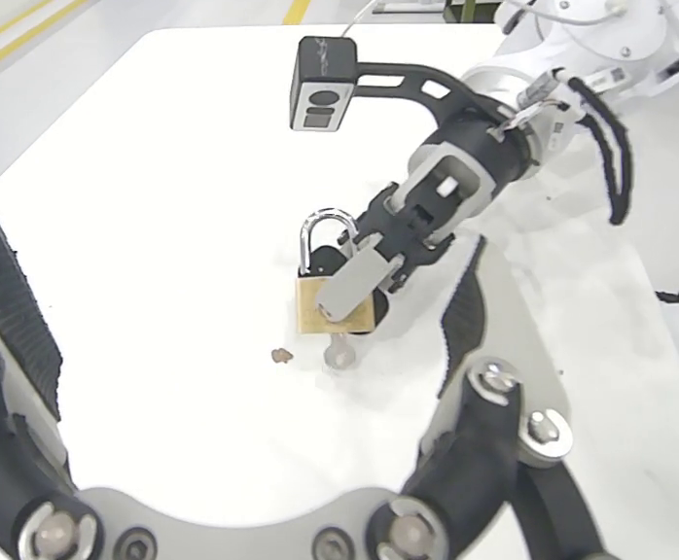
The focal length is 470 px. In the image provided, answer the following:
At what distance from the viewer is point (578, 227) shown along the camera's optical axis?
1.315 ft

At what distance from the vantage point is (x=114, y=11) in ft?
8.41

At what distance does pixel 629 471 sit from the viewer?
280 mm

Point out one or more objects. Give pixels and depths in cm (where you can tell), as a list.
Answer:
- silver key (339, 356): 31.7 cm
- brass padlock (314, 317): 27.9 cm
- silver shackle (328, 230)
- small brown crumb (277, 356): 31.6 cm

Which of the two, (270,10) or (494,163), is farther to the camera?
(270,10)

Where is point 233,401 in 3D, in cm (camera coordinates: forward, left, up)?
(29.4, 6.6, -7.6)

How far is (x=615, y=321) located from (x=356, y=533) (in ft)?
1.08

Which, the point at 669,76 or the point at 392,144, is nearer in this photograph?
the point at 669,76

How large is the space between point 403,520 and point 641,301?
347mm

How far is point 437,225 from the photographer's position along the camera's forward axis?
0.26 m

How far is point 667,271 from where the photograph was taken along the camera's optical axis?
1259mm

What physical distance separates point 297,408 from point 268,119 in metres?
0.34

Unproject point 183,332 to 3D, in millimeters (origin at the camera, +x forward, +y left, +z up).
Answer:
(323, 110, -39)

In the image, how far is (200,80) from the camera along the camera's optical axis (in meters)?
0.57

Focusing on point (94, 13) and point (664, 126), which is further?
point (94, 13)

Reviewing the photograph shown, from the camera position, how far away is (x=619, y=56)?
283 mm

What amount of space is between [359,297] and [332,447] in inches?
3.44

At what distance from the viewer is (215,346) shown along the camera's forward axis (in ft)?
1.04
